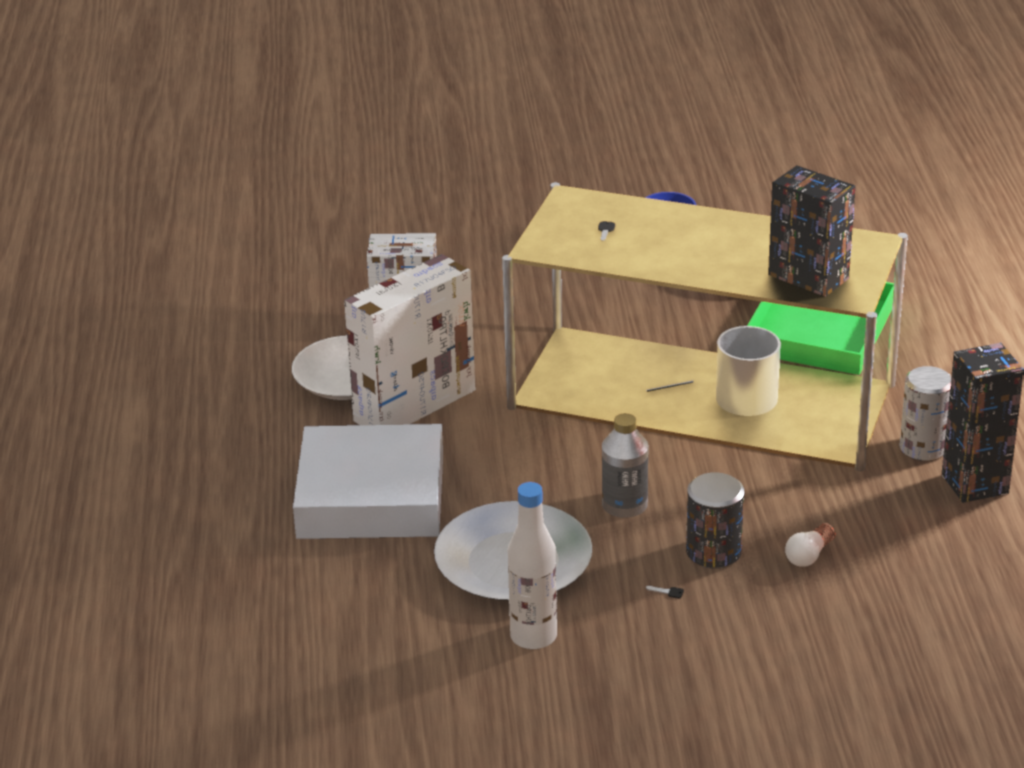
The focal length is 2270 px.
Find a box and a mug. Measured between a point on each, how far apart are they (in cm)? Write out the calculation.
Box: pixel (411, 343), depth ≈ 323.4 cm
Mug: pixel (747, 370), depth ≈ 324.5 cm
Gap across the image ≈ 48.2 cm
Depth gap = 324.5 - 323.4 = 1.1 cm
Distance = √(gap across the image² + depth gap²) = √(48.2² + 1.1²) = 48.2 cm
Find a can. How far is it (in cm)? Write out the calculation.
Position in the image: (925, 413)
Edge pixels: (920, 460), (929, 366)
Size in the image = √((929 - 920)² + (460 - 366)²) = 94 px
True size ≈ 13.5 cm
Distance from the camera = focal length · true size / size in the image = 2270 · 13.5 / 94 = 326.0 cm
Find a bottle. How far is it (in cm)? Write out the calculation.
Position in the image: (532, 574)
Edge pixels: (508, 565), (555, 565)
Size in the image = 555 - 508 = 47 px
True size ≈ 5.9 cm
Distance from the camera = focal length · true size / size in the image = 2270 · 5.9 / 47 = 285.0 cm
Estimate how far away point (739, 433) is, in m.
3.253
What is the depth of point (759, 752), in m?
2.721
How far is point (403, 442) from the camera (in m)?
3.173
